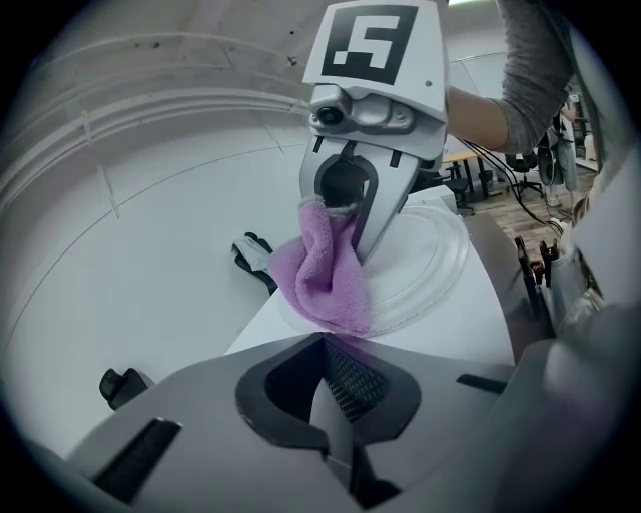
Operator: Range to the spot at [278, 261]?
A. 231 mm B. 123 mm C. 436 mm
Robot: B
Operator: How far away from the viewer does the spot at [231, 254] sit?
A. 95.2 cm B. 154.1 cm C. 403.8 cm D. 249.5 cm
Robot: B
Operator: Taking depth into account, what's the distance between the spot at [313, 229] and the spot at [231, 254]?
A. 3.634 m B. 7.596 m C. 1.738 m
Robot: C
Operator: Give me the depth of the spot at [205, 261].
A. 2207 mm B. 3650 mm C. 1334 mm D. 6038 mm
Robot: C
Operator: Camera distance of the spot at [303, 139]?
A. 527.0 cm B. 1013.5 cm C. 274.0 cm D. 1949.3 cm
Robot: C
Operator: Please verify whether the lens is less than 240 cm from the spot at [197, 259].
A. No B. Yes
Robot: B
